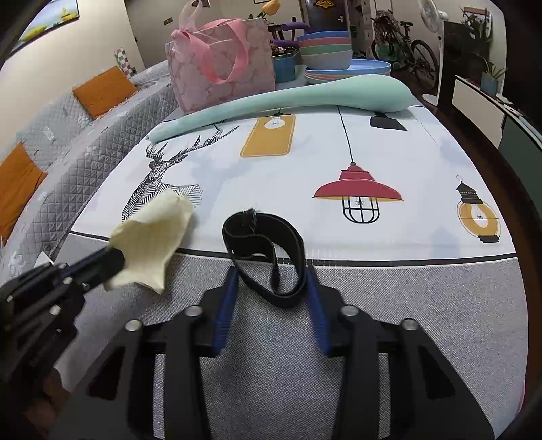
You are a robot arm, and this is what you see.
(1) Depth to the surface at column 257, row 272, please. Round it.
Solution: 14 cm
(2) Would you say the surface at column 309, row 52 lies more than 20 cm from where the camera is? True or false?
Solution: True
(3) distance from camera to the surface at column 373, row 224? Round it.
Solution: 15 cm
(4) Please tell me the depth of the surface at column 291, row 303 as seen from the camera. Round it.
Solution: 12 cm
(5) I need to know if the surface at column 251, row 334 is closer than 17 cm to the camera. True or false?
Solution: True
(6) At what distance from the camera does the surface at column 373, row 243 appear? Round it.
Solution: 14 cm
